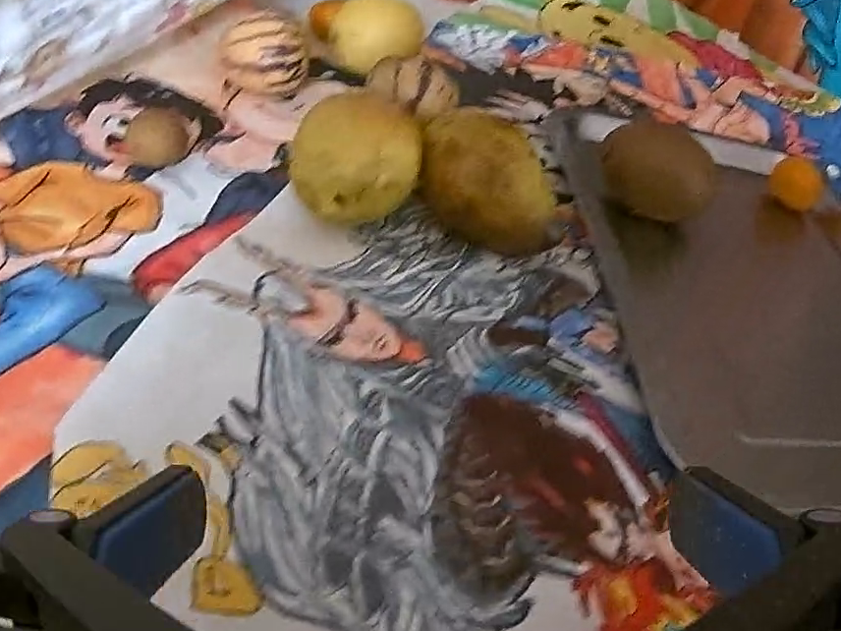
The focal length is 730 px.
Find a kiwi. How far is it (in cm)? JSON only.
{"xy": [661, 170], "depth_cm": 35.7}
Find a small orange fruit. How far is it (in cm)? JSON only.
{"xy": [797, 183], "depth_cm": 41.7}
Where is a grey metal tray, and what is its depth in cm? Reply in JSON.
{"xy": [813, 339], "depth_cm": 32.4}
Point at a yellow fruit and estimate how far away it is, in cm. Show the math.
Position in the image: (378, 27)
Edges: (328, 47), (418, 12)
Apparent size = √((418 − 328)² + (47 − 12)²) = 97 px
True size ≈ 6.0 cm
Depth = focal length × true size / apparent size = 730 × 6.0 / 97 = 45.2 cm
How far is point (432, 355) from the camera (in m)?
0.26
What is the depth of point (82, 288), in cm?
24.1
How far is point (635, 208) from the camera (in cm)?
37.0
